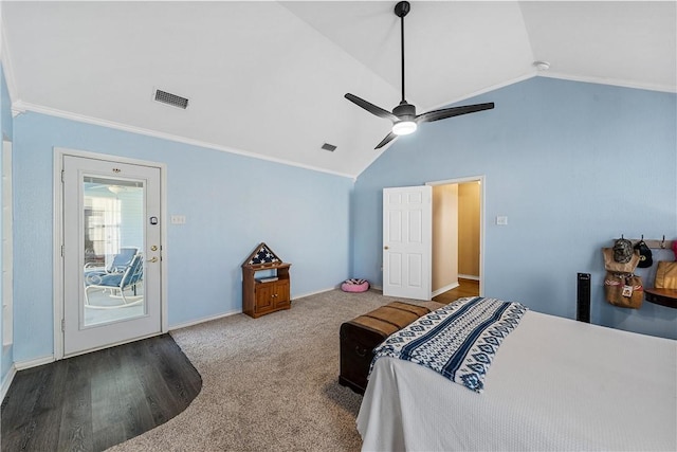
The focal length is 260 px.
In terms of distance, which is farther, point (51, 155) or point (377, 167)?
point (377, 167)

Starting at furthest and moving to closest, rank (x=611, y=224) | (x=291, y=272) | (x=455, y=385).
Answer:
(x=291, y=272) → (x=611, y=224) → (x=455, y=385)

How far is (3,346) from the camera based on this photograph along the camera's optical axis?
6.91ft

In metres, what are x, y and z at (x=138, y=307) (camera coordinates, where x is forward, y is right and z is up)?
(3.10, -2.35, -0.95)

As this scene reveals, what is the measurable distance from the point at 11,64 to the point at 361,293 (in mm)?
5028

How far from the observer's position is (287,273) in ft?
14.1

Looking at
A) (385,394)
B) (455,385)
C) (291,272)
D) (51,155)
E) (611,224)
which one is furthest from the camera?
(291,272)

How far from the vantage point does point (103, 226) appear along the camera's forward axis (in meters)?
2.87

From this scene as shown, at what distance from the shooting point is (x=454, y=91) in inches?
156

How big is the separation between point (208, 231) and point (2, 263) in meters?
1.81

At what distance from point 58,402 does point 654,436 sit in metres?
3.42

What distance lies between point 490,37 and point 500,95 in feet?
4.54

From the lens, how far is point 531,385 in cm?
119

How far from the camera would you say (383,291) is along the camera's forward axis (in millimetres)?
5008

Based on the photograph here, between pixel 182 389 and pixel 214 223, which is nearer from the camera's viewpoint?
pixel 182 389

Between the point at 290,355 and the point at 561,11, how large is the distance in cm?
384

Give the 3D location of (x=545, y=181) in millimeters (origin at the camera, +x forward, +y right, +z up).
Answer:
(3543, 2766, 594)

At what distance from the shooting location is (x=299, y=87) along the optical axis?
330 centimetres

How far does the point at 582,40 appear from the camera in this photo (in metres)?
2.45

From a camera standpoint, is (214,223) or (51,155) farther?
(214,223)

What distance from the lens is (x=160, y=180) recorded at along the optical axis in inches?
128

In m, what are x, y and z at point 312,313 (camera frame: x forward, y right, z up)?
(3.93, -0.38, -1.30)

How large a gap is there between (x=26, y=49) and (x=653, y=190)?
6.07 metres
